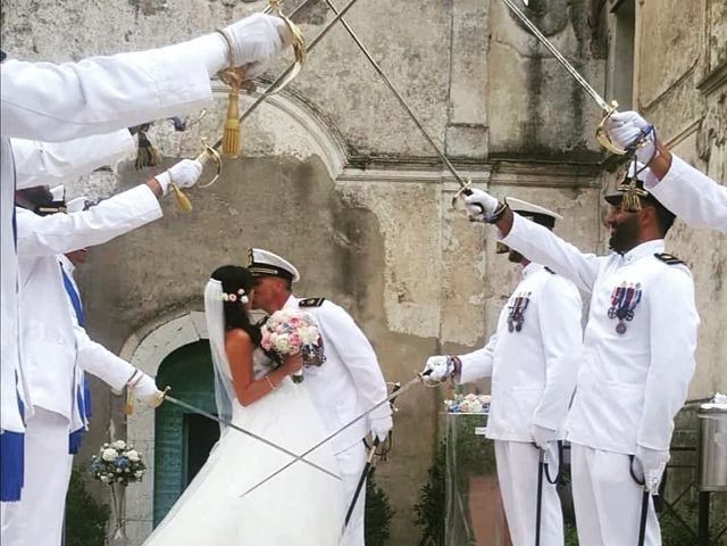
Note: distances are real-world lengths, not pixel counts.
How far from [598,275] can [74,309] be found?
262cm

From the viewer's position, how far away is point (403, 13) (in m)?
11.4

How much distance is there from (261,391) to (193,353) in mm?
4793

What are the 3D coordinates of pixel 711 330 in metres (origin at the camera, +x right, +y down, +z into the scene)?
(2.40, 0.40, 7.91)

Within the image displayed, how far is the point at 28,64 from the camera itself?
2885mm

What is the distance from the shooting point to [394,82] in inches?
444

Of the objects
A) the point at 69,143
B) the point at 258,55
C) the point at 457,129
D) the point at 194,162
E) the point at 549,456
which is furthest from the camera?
the point at 457,129

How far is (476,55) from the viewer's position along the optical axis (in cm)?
1137

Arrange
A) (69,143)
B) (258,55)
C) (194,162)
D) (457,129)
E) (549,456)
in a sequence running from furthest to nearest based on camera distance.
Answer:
1. (457,129)
2. (549,456)
3. (194,162)
4. (69,143)
5. (258,55)

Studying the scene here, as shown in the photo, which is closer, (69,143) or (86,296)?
(69,143)

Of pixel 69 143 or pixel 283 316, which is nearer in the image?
pixel 69 143

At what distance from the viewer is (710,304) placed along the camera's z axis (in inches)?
314

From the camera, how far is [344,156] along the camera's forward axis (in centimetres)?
1136

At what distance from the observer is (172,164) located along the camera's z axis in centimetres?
1127

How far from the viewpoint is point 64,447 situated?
4.97m

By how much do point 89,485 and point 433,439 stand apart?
3.37 metres

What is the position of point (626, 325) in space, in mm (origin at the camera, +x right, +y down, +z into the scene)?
(1095, 220, 4777)

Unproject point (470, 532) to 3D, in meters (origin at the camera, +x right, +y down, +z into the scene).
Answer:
(0.75, 1.82, 8.03)

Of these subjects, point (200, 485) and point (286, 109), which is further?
point (286, 109)

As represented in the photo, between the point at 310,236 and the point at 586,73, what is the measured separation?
320cm

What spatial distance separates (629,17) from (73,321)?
7.52 meters

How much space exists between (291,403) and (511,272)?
4862 mm

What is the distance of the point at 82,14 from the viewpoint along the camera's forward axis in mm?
11414
